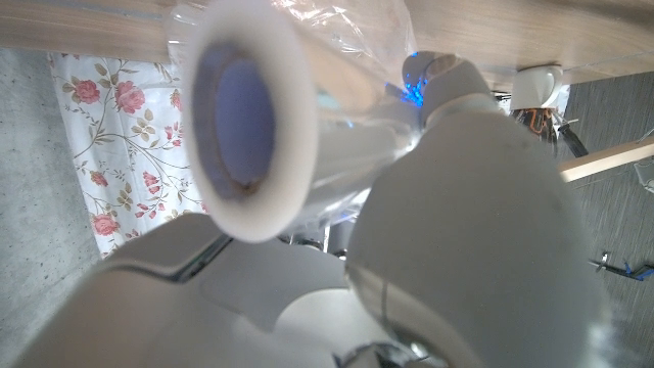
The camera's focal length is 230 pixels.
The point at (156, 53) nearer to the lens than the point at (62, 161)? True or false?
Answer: true
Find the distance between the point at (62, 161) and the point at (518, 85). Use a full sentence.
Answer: A string stretched from the point at (62, 161) to the point at (518, 85) would measure 115 centimeters.
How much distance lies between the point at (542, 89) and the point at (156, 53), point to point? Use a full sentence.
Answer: Going straight from the point at (542, 89) to the point at (156, 53) covers 87 centimeters.
